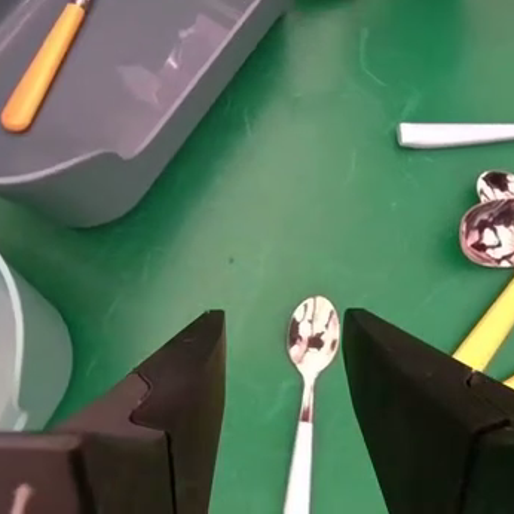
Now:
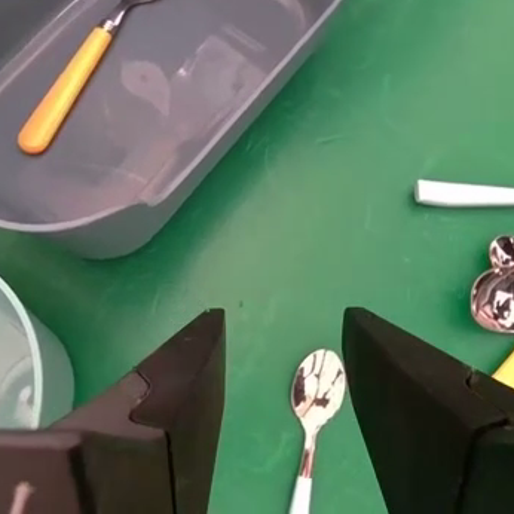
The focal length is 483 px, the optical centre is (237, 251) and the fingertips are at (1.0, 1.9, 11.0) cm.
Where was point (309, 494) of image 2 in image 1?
[310, 441]
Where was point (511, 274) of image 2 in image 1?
[500, 208]
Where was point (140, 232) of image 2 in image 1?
[124, 198]
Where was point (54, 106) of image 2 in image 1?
[34, 83]
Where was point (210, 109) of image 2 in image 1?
[184, 73]
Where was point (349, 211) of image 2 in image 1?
[333, 161]
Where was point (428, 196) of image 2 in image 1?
[411, 139]
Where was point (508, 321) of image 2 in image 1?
[501, 256]
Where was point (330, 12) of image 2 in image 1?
out of view
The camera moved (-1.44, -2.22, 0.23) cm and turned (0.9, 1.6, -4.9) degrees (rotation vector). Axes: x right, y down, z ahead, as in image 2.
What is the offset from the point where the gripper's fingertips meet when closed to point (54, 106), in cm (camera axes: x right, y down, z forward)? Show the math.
In image 1: (34, 83)
Lens distortion: small
Without the rotation = (34, 83) rotated by (-0.9, -1.6, 4.9) degrees = (34, 72)
Parallax in y = 72 - 106 = -34 px
Pixels from centre = 72 - 251 = -179 px
Depth = (focal length × move down - pixels from centre × move ahead) / parallax = (483 × (-2.22) - (-179) × 0.23) / (-34) = (-1072.26 - (-41.17)) / (-34) = -1031.09 / (-34) = 30.3 cm
Right of the camera ≈ -11.6 cm
Down from the camera ≈ -9.2 cm
Offset = (right, down, depth) - fingertips = (-11.6, -9.2, 30.3) - (1.0, 1.9, 11.0) = (-12.6, -11.1, 19.3) cm
Between the fingers? no
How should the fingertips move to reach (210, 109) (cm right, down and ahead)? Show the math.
In image 1: (184, 73)
Lens distortion: small
Without the rotation = (184, 73) rotated by (-0.9, -1.6, 4.9) degrees = (186, 77)
Parallax in y = 77 - 109 = -32 px
Pixels from centre = 77 - 251 = -174 px
Depth = (focal length × move down - pixels from centre × move ahead) / parallax = (483 × (-2.22) - (-174) × 0.23) / (-32) = (-1072.26 - (-40.02)) / (-32) = -1032.24 / (-32) = 32.3 cm
Right of the camera = (x - centre x) × depth / focal length = (210 - 237) × 32.3 / 483 = -1.8 cm
Down from the camera = (y - centre y) × depth / focal length = (109 - 251) × 32.3 / 483 = -9.5 cm
Offset = (right, down, depth) - fingertips = (-1.8, -9.5, 32.3) - (1.0, 1.9, 11.0) = (-2.8, -11.4, 21.3) cm
Between the fingers? no
